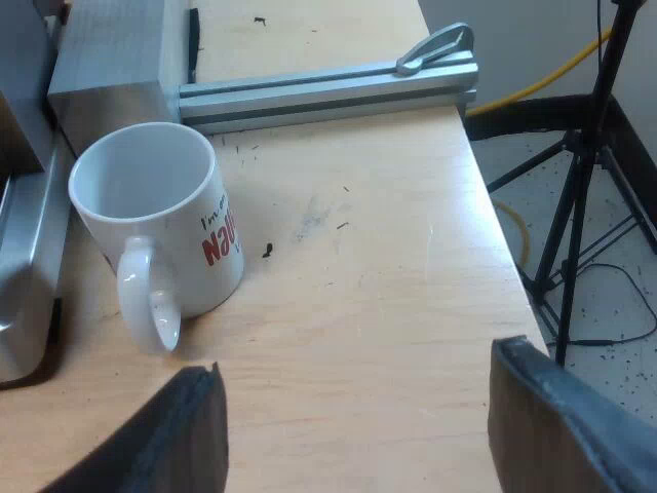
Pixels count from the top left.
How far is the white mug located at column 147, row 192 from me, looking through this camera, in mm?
about 407 mm

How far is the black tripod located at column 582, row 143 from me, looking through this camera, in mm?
about 965 mm

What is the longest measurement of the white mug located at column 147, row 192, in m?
about 0.120 m

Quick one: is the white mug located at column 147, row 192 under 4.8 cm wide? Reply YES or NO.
NO

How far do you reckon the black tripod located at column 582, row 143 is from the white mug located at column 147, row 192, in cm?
about 75.8 cm

